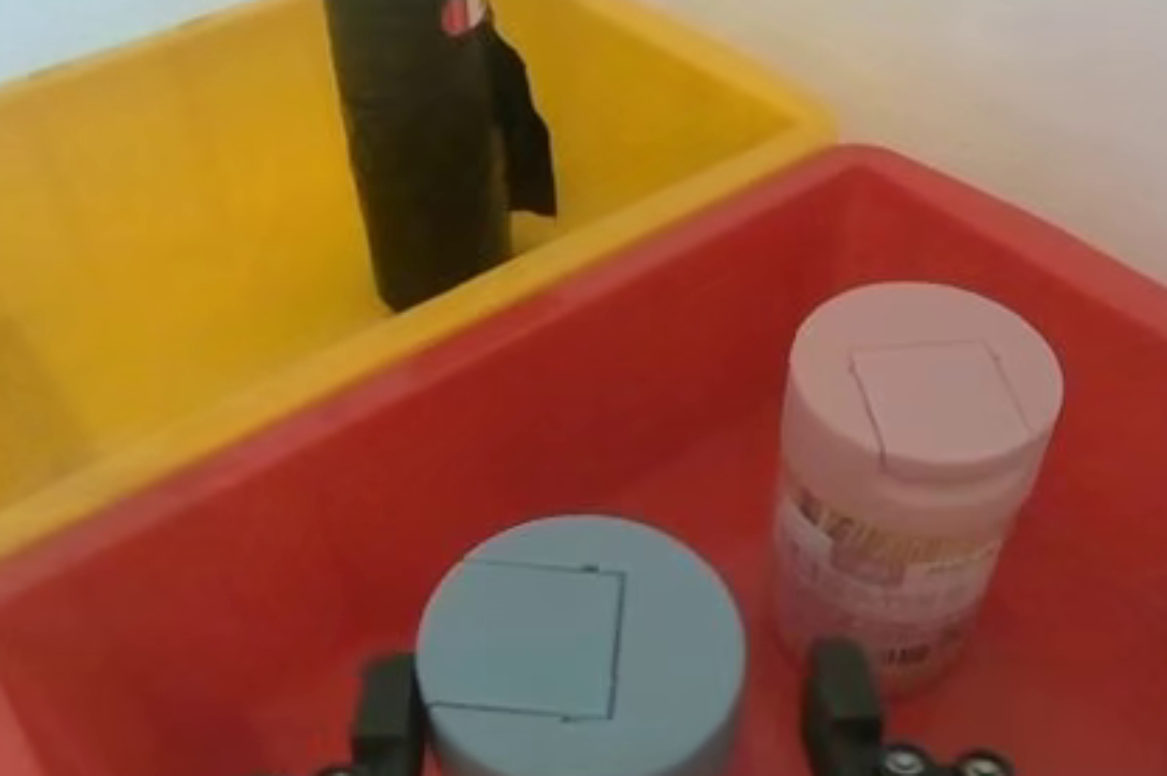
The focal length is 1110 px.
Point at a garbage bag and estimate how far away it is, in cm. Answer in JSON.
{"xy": [409, 32], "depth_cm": 26.5}
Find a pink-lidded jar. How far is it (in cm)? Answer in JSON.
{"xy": [915, 485], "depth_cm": 19.0}
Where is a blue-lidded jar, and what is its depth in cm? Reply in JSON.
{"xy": [577, 673], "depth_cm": 16.4}
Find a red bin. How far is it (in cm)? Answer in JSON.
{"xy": [153, 625], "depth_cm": 21.2}
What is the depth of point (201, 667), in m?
0.226
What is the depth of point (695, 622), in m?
0.167
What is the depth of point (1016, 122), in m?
0.303
